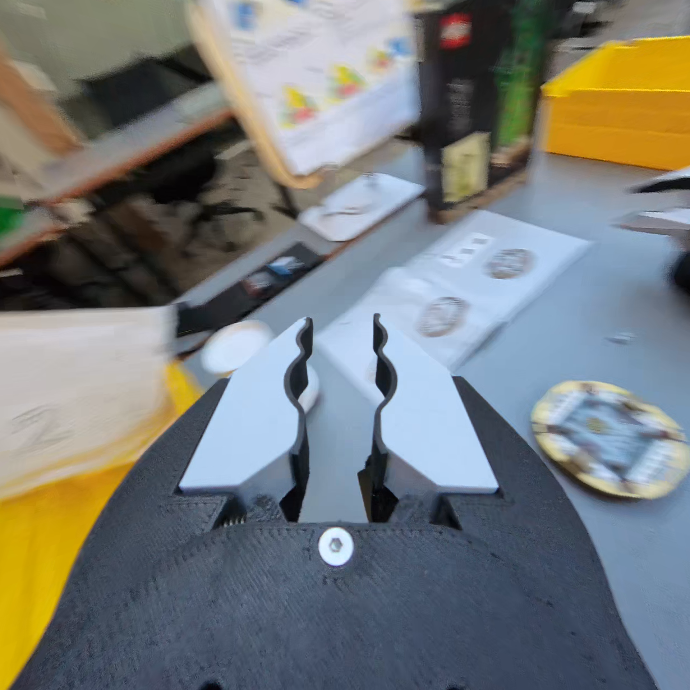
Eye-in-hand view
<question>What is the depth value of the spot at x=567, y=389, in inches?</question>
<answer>approx. 11.4 in</answer>
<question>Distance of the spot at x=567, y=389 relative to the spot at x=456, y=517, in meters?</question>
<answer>approx. 0.308 m</answer>
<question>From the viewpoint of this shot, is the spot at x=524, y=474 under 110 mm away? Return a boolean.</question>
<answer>true</answer>
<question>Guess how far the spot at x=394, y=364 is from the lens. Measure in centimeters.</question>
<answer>approx. 9.9 cm</answer>
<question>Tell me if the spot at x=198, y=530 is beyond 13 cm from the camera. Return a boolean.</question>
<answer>false</answer>
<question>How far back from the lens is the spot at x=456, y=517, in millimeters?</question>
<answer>approx. 58 mm</answer>
